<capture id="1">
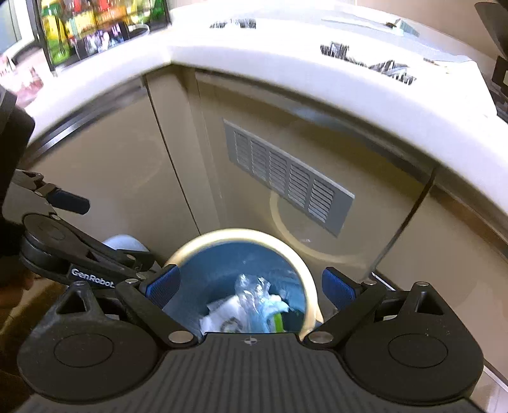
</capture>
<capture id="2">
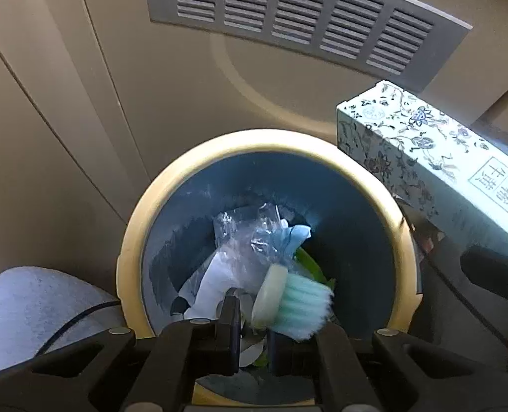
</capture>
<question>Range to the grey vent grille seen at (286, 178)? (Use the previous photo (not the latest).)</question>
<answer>0.328 m</answer>
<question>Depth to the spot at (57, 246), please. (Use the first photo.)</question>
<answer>0.097 m</answer>
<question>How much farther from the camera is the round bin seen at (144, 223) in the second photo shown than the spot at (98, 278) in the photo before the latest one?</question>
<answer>0.216 m</answer>
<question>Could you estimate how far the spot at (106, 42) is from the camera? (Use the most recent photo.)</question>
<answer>0.309 m</answer>
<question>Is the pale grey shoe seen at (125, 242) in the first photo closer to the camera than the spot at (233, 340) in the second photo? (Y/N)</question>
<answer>N</answer>
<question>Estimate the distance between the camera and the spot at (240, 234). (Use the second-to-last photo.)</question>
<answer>0.449 m</answer>
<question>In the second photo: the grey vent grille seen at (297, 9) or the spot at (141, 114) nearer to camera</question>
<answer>The grey vent grille seen at (297, 9)</answer>
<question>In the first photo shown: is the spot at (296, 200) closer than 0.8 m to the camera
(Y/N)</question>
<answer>Y</answer>
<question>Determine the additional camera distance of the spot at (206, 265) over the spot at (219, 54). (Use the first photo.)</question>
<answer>0.267 m</answer>
